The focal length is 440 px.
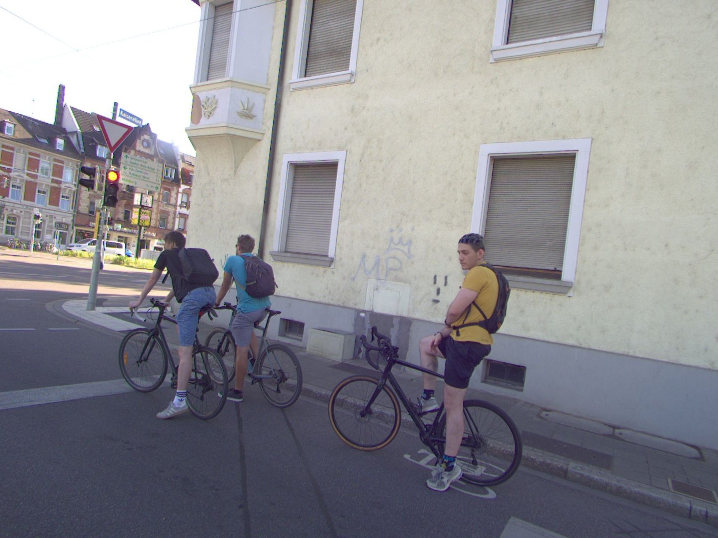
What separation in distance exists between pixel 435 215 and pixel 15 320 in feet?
25.3

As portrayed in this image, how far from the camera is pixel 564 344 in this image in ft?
19.9

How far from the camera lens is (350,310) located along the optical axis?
25.7 ft

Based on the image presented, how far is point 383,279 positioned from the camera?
7.59m

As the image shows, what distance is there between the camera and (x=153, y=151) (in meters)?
62.1

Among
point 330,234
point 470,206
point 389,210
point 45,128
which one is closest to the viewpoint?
point 470,206

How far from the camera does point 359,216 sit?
7951 millimetres

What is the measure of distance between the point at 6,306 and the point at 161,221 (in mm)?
60628

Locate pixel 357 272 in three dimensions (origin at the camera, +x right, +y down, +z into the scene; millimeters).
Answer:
(-21, 63, 7863)

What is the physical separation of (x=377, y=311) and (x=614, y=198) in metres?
3.87

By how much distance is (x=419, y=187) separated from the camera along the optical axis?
7338mm

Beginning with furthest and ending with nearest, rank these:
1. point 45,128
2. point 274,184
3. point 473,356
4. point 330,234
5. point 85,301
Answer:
point 45,128, point 85,301, point 274,184, point 330,234, point 473,356

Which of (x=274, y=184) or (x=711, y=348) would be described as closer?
(x=711, y=348)

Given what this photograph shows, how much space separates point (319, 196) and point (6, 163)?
55692 millimetres

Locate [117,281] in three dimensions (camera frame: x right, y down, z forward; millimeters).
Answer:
(-10646, 543, 19588)

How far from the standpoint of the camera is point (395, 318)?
7.37 metres

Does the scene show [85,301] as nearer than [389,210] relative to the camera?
No

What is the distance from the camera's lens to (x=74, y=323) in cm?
855

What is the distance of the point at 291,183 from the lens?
8.98 metres

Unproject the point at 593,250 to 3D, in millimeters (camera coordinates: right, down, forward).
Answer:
(3168, -234, 5973)

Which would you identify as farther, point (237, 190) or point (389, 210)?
point (237, 190)

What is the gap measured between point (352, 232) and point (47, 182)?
189 ft

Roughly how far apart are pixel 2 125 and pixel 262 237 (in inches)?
2205
